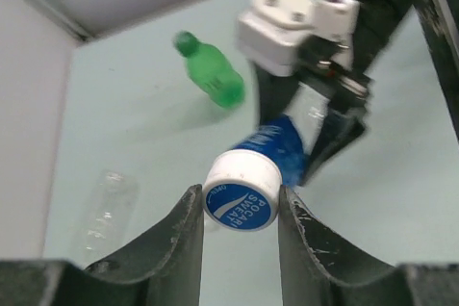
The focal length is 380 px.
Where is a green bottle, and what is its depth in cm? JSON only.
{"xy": [211, 71], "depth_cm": 54.1}
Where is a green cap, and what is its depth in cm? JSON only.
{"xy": [185, 42], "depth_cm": 50.3}
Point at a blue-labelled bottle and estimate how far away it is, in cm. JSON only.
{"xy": [245, 179], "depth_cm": 13.6}
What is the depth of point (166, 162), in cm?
64.6
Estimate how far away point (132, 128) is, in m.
0.706
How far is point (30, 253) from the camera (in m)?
0.667
